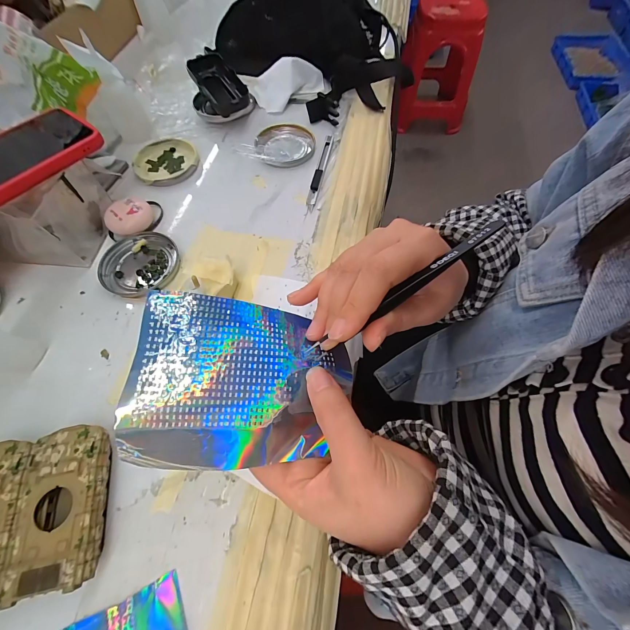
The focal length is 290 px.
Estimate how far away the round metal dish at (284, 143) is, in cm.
38.5
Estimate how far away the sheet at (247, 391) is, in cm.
17.0
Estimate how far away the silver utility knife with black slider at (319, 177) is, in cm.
36.7
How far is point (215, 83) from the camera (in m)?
0.390
